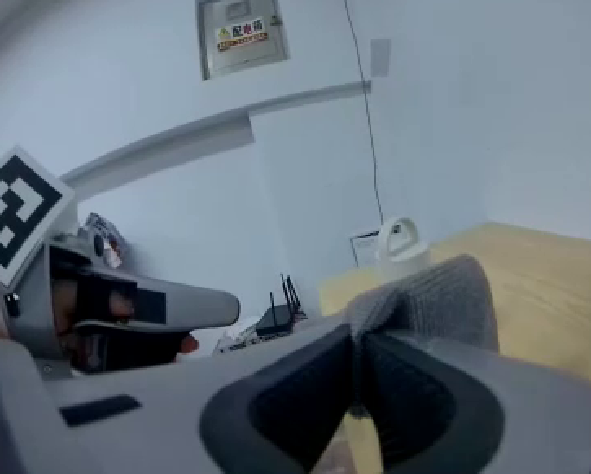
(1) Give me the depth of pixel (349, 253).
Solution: 128.3 centimeters
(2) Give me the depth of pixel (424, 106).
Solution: 81.0 centimeters
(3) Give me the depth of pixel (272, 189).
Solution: 123.0 centimeters
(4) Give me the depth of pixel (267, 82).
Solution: 107.7 centimeters
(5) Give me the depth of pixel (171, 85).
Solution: 112.1 centimeters
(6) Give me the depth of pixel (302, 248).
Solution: 128.5 centimeters
